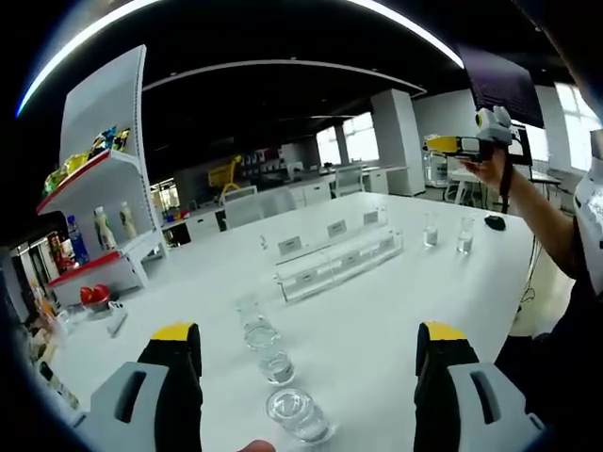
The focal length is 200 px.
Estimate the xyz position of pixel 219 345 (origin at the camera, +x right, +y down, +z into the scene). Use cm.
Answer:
(-16.1, 20.9, 29.2)

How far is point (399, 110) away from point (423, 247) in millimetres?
4406

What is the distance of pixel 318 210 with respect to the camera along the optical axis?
1.11m

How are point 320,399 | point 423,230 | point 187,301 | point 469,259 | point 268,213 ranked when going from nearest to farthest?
point 320,399, point 469,259, point 187,301, point 423,230, point 268,213

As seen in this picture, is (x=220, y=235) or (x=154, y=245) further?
(x=220, y=235)

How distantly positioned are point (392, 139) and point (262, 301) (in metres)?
4.61

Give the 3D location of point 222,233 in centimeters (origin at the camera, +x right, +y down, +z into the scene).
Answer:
(-48.2, 1.8, 106.1)

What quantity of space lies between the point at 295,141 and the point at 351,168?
3.10m

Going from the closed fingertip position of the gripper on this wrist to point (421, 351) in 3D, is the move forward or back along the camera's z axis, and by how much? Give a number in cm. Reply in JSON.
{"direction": "back", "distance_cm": 4.9}

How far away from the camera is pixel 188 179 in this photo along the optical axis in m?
4.36

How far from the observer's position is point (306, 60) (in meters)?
2.21

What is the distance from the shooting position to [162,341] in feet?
0.23

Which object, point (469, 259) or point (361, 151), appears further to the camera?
point (361, 151)

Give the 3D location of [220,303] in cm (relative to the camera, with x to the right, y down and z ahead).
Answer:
(-21.0, 17.7, 42.2)

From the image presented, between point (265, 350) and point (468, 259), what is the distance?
48.4 centimetres

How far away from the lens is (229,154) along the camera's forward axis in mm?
4718

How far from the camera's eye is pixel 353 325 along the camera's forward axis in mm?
301

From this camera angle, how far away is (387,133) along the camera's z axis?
3955 millimetres

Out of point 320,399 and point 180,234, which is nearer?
point 320,399

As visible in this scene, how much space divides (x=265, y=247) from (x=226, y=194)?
6.628 ft

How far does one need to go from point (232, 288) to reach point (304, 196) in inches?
90.90

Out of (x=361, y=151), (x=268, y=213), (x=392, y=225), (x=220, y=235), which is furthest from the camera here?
(x=361, y=151)

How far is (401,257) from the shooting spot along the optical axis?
0.47 meters

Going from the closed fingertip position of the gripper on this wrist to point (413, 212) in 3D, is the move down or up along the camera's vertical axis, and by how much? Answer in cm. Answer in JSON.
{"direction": "up", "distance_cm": 12.7}

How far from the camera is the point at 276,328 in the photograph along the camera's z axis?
0.33 metres

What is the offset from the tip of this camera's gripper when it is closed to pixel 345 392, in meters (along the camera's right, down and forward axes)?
(0.050, 0.153, 0.061)

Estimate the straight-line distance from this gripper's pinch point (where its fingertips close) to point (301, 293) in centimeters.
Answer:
29.0
